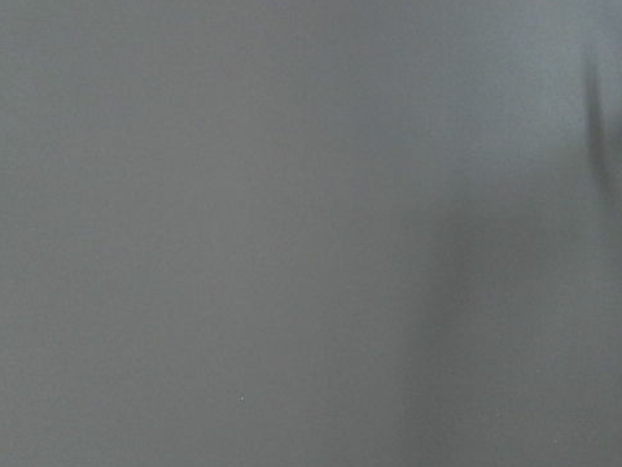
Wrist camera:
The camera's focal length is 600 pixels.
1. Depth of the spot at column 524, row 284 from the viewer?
41.8 cm
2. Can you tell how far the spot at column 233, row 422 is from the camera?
36.8 cm
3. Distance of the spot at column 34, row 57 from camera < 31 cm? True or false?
False
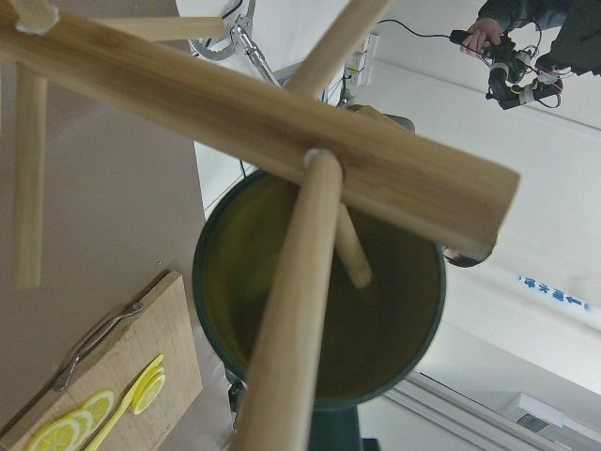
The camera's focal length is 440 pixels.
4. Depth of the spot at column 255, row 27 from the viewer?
69.4 cm
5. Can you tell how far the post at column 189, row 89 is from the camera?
12.9 cm
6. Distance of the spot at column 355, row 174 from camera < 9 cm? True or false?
False
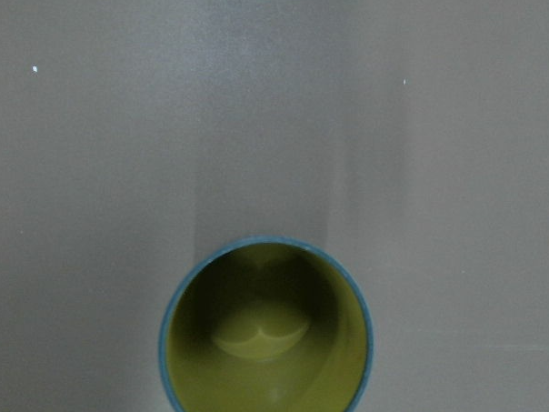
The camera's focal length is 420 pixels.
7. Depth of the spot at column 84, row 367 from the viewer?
24.6 cm
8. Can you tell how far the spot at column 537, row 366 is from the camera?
27.1 cm
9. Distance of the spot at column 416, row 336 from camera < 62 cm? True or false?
True
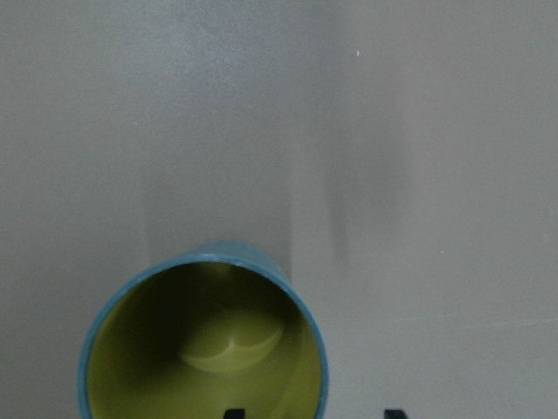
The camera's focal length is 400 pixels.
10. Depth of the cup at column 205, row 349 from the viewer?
22.6 cm
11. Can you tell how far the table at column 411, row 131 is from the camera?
23.5 cm
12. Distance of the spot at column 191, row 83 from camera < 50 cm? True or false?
True
